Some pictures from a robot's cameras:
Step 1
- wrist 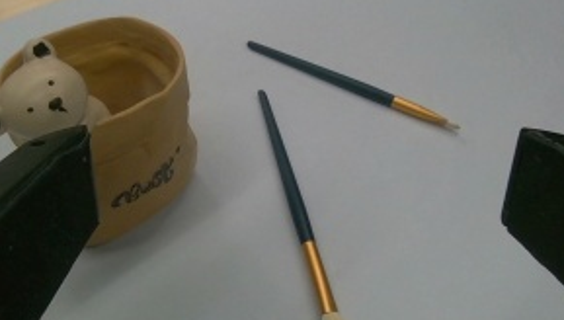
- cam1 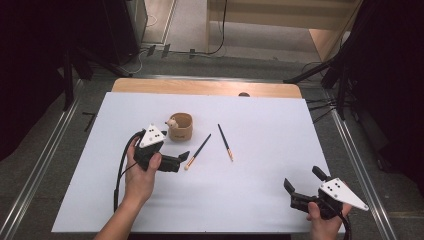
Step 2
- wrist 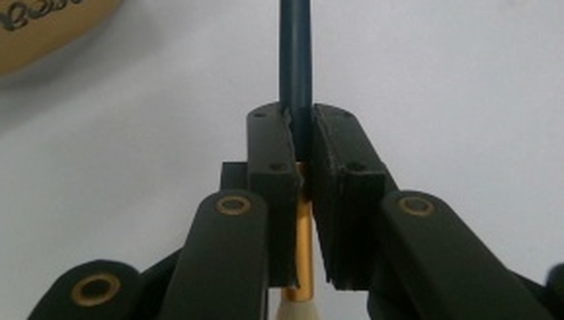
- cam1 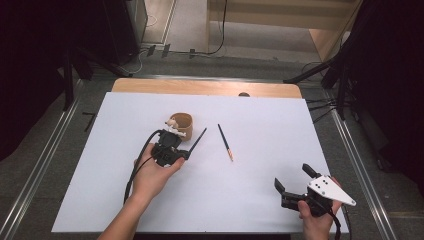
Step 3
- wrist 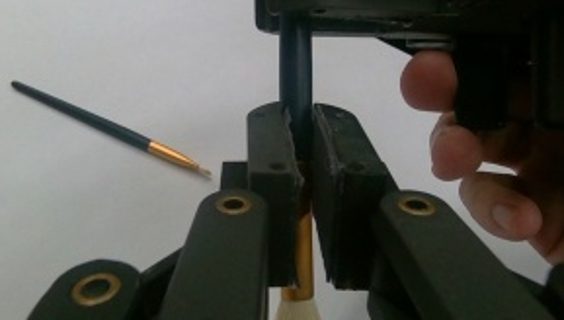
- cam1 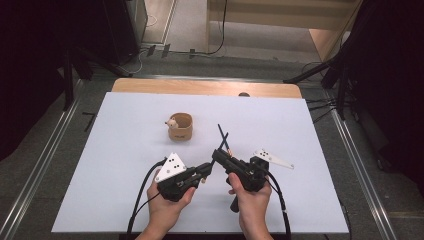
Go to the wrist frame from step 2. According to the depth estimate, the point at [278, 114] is 104 mm from the camera.
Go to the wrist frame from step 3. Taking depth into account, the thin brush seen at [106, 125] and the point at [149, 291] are 225 mm apart.
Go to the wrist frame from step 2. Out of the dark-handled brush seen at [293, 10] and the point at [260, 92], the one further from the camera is the point at [260, 92].
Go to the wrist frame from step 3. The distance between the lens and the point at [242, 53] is 390 mm.
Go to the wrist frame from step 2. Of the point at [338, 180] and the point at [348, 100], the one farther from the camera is the point at [348, 100].
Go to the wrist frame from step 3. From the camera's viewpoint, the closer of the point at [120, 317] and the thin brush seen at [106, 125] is the point at [120, 317].
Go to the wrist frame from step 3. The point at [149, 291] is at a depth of 66 mm.
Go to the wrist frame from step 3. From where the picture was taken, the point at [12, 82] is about 273 mm away.
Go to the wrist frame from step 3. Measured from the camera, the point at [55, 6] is 368 mm away.
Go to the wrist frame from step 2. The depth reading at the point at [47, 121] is 137 mm.
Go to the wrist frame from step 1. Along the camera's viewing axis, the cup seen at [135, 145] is 166 mm out.
